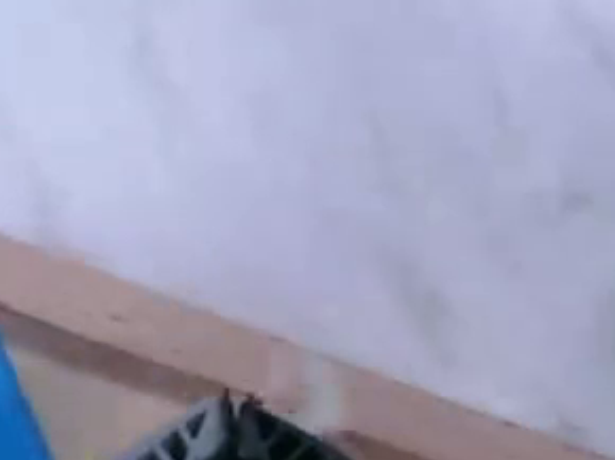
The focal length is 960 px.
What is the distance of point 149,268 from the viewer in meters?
0.147

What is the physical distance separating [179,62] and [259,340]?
0.045 metres

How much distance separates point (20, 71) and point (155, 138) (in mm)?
23

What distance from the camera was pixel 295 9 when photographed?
0.503 feet

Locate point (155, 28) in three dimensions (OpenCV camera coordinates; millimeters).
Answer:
(-24, -31, 149)

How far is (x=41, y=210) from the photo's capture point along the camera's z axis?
14.5cm

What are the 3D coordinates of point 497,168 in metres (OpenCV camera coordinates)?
(0.031, -0.010, 0.158)

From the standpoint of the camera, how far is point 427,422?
14.9 cm

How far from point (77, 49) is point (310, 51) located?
36mm

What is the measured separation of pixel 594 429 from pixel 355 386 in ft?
0.136

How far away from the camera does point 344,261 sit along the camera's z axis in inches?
6.02

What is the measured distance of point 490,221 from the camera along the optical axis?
157mm

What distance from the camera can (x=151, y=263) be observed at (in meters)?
0.147

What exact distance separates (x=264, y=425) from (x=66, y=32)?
68mm

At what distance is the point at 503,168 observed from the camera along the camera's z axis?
0.158 metres

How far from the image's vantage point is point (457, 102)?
15.7cm

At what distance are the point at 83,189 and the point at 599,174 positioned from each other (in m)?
0.083

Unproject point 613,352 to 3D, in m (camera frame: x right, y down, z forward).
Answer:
(0.050, 0.020, 0.160)
